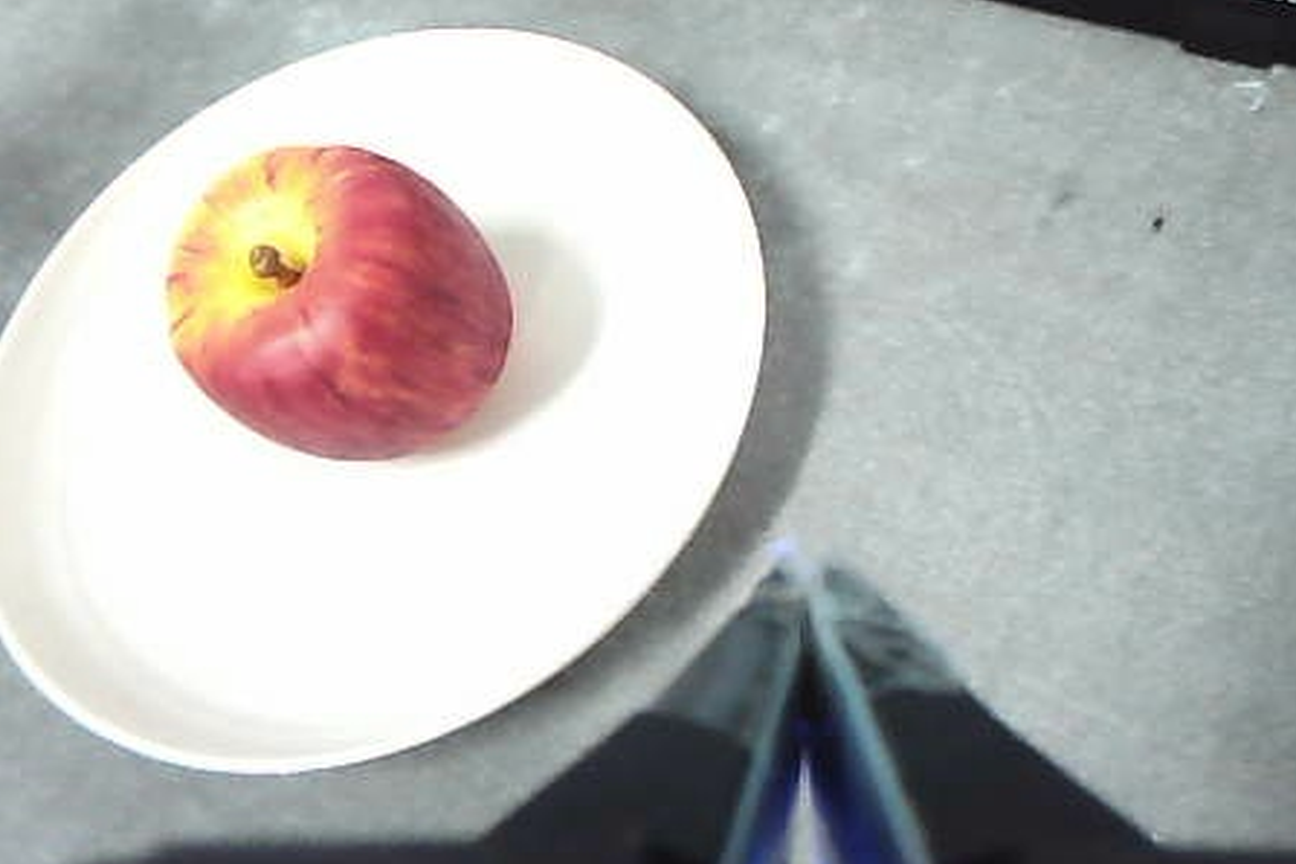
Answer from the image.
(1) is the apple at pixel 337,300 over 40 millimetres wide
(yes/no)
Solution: yes
